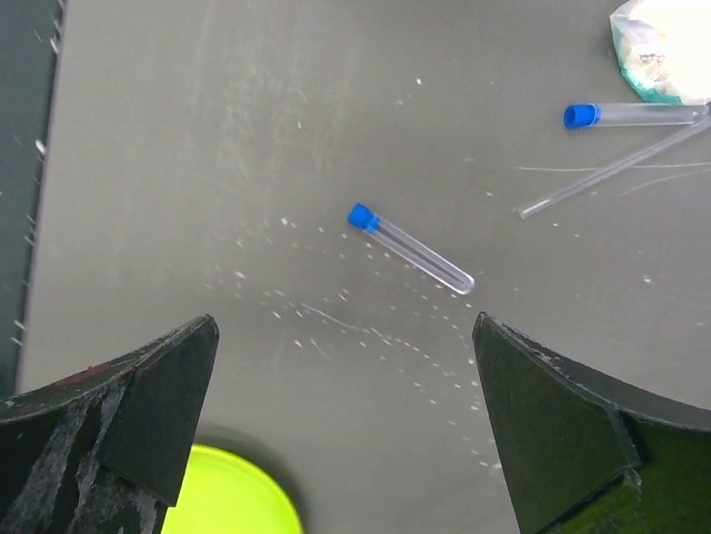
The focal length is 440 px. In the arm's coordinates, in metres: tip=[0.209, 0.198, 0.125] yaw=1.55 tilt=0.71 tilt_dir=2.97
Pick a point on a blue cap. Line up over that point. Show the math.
Blue cap: pixel (579, 116)
Going straight down, the gripper lands at: (322, 270)
Offset right in the picture ≈ 0.148 m
Offset up in the picture ≈ 0.091 m
Picture right, in the arm's axes = (cos(yaw), sin(yaw)) = (cos(1.55), sin(1.55)) = (0.021, 1.000)
Picture up, in the arm's axes = (-sin(yaw), cos(yaw)) = (-1.000, 0.021)
Move = offset right × picture right + offset up × picture up = 0.148 × (0.021, 1.000) + 0.091 × (-1.000, 0.021) = (-0.088, 0.150) m
Target = tip + move = (0.209, 0.198) + (-0.088, 0.150) = (0.121, 0.348) m
Length of the move = √((-0.088)² + 0.150²) = 0.174 m
Lined up before moving (within 0.02 m)? 0.174 ≥ 0.02, so no
